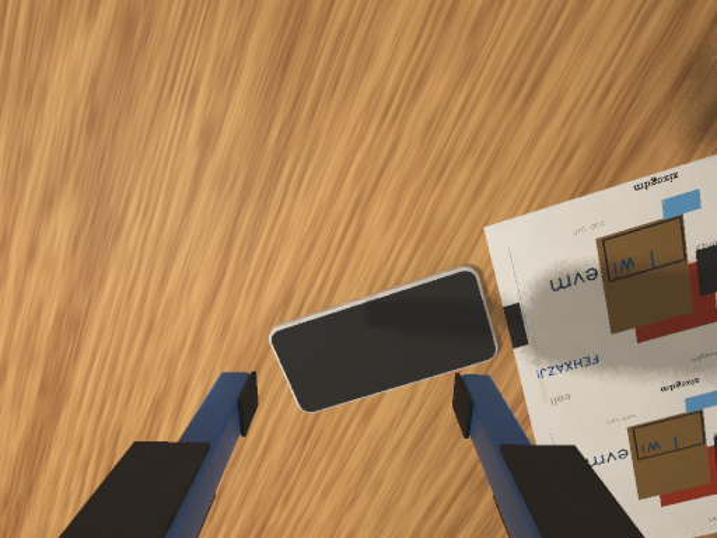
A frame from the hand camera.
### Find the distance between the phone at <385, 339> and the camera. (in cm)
~25.2 centimeters

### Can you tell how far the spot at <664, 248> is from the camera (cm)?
~24.2 centimeters

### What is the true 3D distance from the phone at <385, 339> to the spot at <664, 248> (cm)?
~18.8 centimeters

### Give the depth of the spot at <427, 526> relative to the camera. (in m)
~0.304 meters

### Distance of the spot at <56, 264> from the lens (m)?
~0.249 meters

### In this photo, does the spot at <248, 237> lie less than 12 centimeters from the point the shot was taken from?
no

